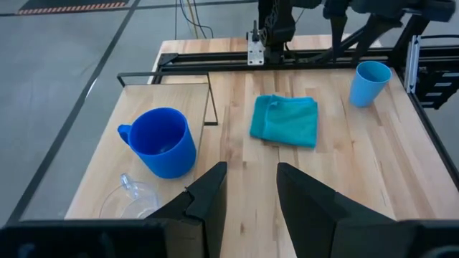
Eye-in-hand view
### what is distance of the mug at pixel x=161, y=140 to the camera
about 393 mm

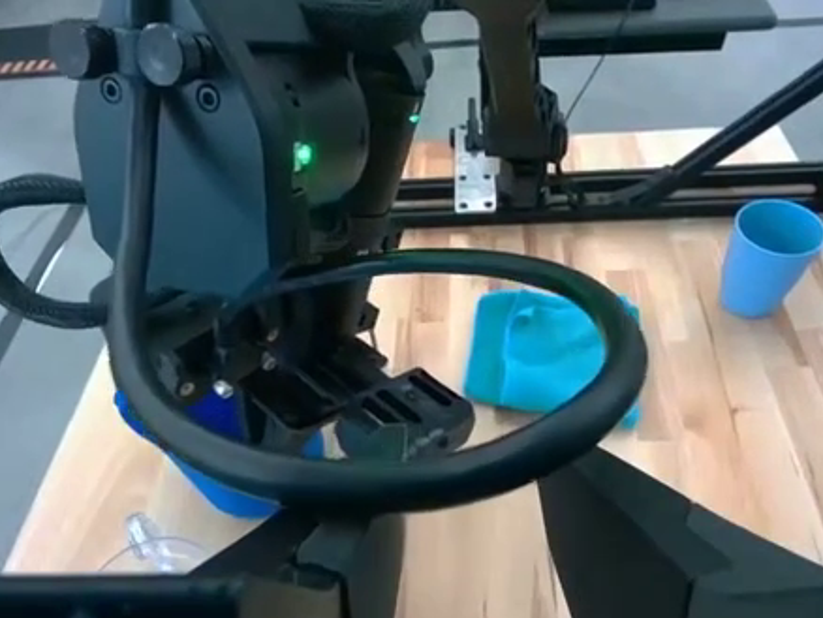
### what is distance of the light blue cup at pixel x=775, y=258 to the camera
about 552 mm

